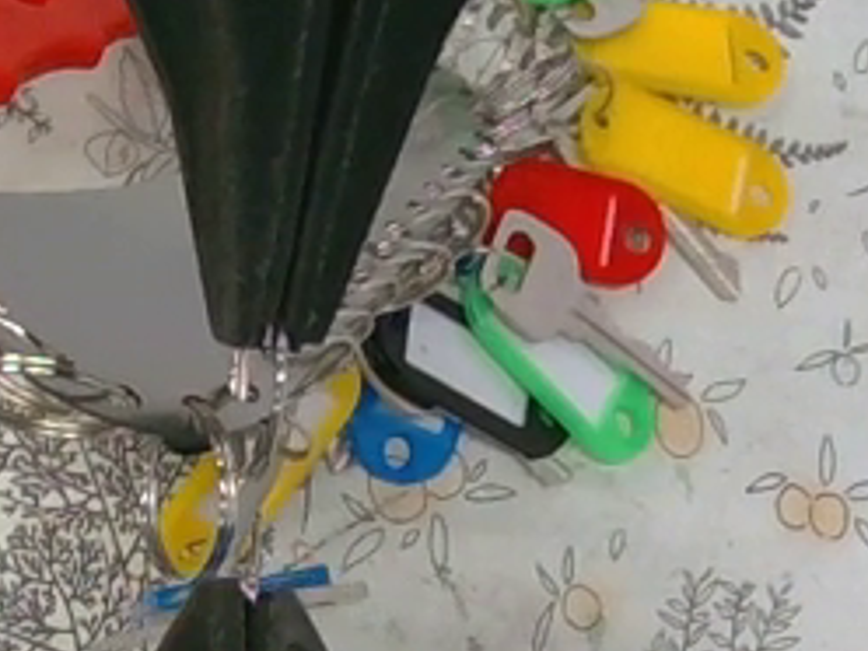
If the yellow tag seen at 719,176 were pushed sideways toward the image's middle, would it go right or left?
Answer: left
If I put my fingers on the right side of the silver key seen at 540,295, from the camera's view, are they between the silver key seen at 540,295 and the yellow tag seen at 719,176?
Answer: yes
